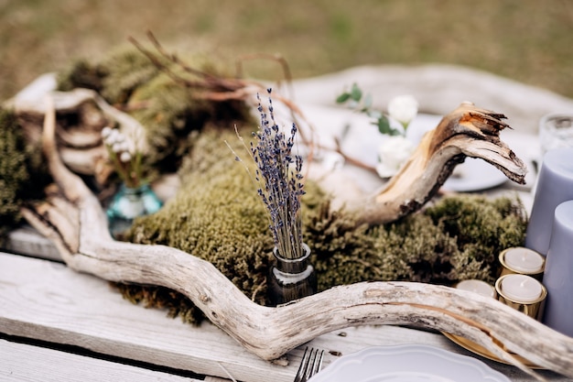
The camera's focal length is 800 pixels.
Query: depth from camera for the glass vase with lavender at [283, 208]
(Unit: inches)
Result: 31.3
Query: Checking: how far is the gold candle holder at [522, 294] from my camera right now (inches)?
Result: 30.8
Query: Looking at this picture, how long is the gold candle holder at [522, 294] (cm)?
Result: 5.3
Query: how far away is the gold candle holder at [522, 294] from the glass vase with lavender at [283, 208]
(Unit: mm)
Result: 249
